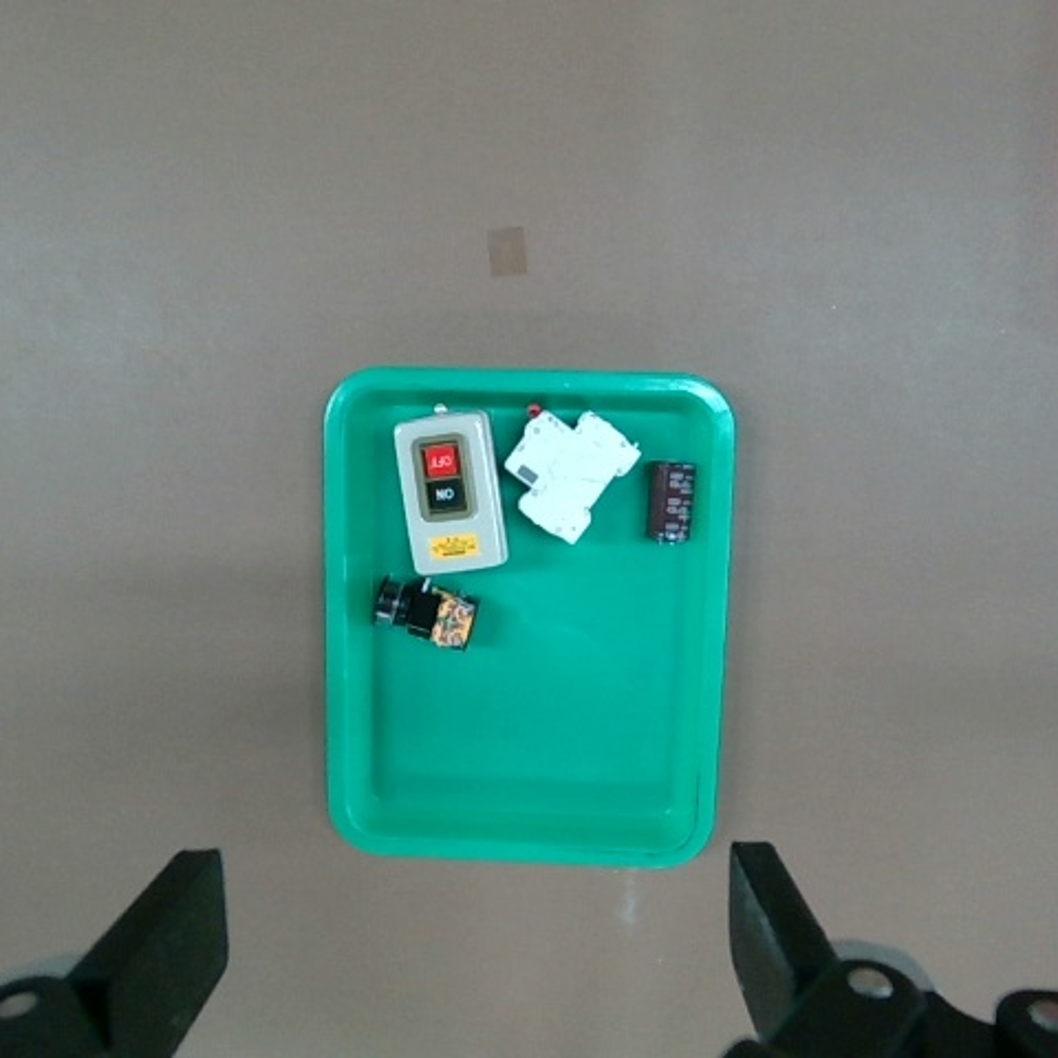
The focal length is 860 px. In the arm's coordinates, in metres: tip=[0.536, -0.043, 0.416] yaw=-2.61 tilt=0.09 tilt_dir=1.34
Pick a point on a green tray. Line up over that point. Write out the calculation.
Green tray: pixel (556, 743)
Going straight down, the gripper lands at: (559, 535)
Error right in the image ≈ -0.005 m
Error up in the image ≈ -0.148 m
Image right, in the arm's axes = (cos(yaw), sin(yaw)) = (cos(-2.61), sin(-2.61)) = (-0.862, -0.507)
Image up, in the arm's axes = (-sin(yaw), cos(yaw)) = (0.507, -0.862)
Move = error right × image right + error up × image up = -0.005 × (-0.862, -0.507) + (-0.148) × (0.507, -0.862) = (-0.071, 0.130) m
Goal = tip + move = (0.536, -0.043) + (-0.071, 0.130) = (0.465, 0.087) m
Distance to move = √((-0.071)² + 0.130²) = 0.148 m
Lined up before the move (within 0.02 m)? 0.148 ≥ 0.02, so no
